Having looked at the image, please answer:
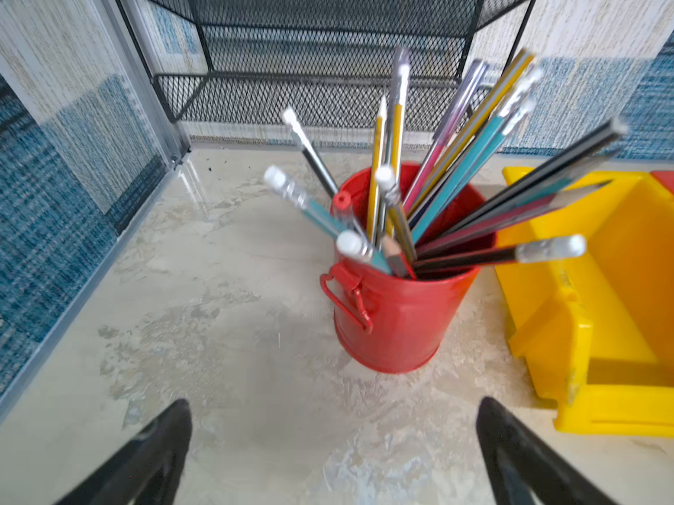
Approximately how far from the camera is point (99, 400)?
0.216 m

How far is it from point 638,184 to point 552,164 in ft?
0.618

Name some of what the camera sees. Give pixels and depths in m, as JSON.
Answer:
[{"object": "red pencil cup", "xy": [398, 316], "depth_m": 0.164}]

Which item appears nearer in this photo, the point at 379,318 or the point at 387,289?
the point at 387,289

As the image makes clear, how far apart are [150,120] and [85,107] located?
0.102 metres

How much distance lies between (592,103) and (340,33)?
1.130ft

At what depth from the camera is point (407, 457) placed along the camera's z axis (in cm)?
19.4

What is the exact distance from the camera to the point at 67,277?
316mm

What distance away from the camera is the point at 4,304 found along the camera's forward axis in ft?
0.848

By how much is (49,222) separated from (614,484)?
502 mm

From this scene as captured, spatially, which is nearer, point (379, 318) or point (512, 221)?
point (512, 221)

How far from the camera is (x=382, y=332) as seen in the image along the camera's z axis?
0.184 m

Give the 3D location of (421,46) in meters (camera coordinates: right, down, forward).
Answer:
(0.102, -0.233, 0.345)

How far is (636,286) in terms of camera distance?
0.233 metres

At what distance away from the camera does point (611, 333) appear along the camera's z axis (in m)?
0.231

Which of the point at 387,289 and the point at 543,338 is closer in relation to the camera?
the point at 387,289

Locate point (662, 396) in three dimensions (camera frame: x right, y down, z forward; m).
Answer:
(0.187, 0.077, 0.172)

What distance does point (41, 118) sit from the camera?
274 millimetres
